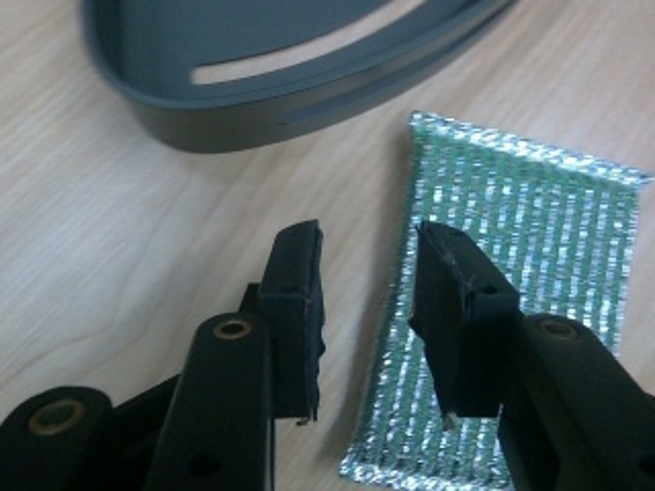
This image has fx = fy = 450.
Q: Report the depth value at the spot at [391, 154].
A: 170 millimeters.
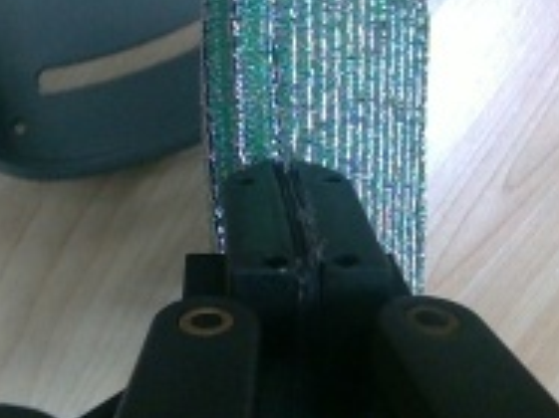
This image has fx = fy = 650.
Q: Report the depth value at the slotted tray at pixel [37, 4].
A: 199 millimeters.
